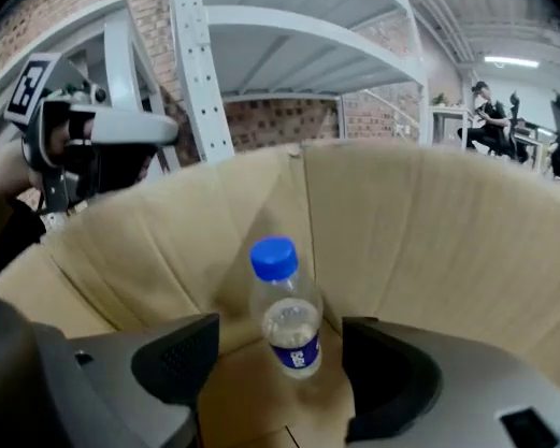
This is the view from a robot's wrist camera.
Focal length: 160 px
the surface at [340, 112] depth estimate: 96.3 cm
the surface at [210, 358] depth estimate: 6.8 cm
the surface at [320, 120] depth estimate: 96.4 cm
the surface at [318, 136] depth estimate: 99.7 cm
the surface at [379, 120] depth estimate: 119.9 cm
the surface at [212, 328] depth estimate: 7.5 cm
